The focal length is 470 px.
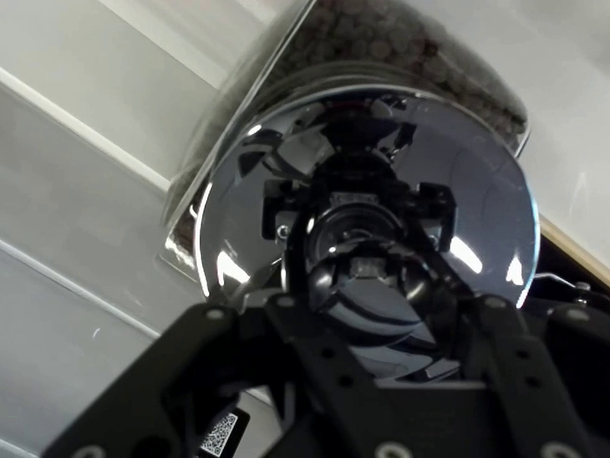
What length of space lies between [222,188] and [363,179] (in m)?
0.05

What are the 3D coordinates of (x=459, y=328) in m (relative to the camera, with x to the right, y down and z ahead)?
(0.043, 0.028, 0.135)

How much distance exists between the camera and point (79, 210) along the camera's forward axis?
33.7 cm

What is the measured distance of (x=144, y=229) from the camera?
35.8 centimetres

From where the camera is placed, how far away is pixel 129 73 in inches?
14.66

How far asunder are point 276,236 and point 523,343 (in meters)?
0.09

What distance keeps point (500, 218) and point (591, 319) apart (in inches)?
2.43

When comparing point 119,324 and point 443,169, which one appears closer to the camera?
point 443,169

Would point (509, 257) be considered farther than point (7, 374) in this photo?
No

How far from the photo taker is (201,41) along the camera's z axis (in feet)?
1.23

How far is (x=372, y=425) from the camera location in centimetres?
7.5

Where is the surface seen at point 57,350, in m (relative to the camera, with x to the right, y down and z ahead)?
(-0.170, 0.084, 0.309)

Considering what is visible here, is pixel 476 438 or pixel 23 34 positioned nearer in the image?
pixel 476 438

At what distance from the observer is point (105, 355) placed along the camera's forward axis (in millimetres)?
324

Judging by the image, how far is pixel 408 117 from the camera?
164 millimetres

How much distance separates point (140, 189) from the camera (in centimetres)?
36.3

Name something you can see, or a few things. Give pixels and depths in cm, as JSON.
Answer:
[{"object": "silver lid", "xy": [481, 181], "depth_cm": 17.2}]

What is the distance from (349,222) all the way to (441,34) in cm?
13.1
